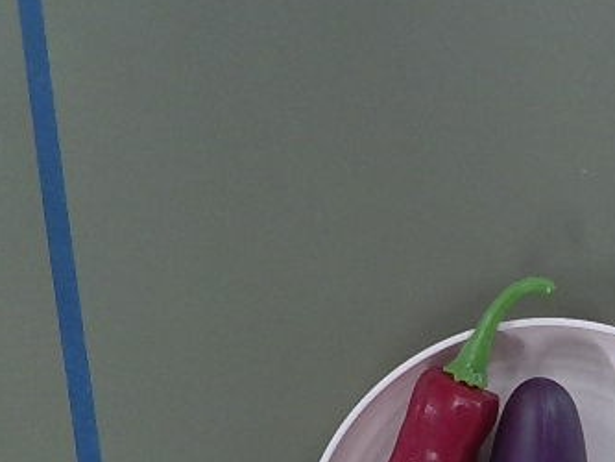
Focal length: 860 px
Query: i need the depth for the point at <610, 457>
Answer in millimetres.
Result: Roughly 339 millimetres.
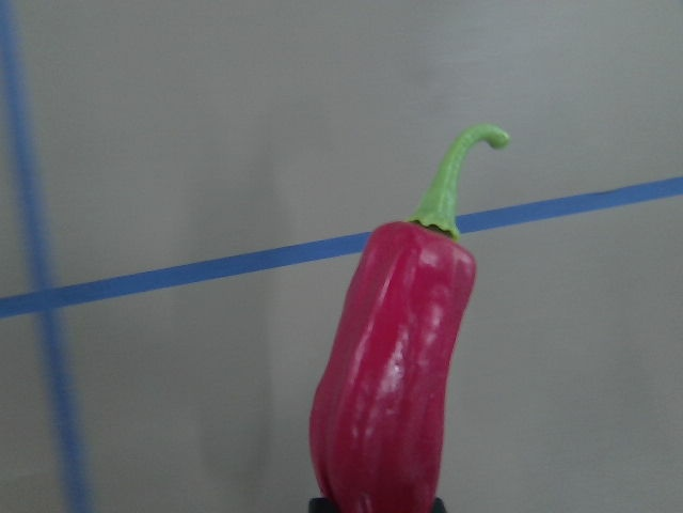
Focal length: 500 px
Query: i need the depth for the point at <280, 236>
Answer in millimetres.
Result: Roughly 260 millimetres.
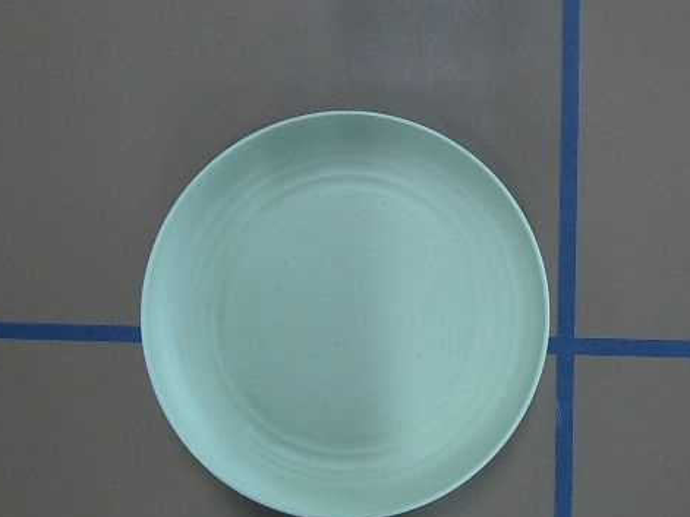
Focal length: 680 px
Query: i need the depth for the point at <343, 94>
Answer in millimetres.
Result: Roughly 428 millimetres.
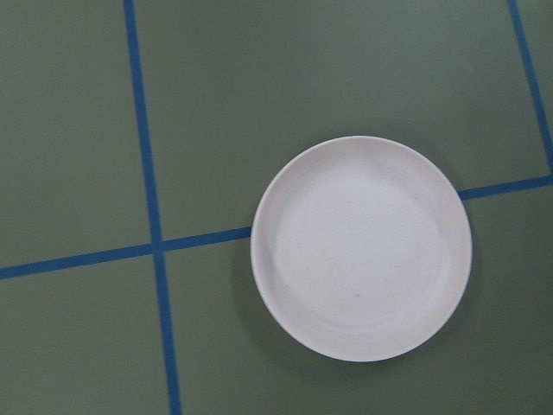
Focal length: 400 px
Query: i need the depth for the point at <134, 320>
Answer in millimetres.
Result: Roughly 364 millimetres.
